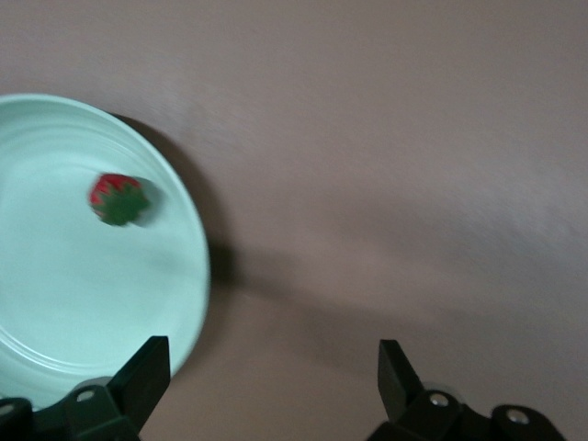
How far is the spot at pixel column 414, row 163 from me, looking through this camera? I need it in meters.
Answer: 0.217 meters.
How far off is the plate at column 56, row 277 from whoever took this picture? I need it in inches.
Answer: 9.4 inches.
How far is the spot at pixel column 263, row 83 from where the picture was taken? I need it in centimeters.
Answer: 21.5 centimeters.
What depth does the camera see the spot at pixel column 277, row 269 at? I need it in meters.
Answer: 0.232 meters.
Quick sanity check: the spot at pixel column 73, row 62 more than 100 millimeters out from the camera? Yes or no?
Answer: Yes.
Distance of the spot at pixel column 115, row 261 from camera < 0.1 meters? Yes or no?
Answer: No.
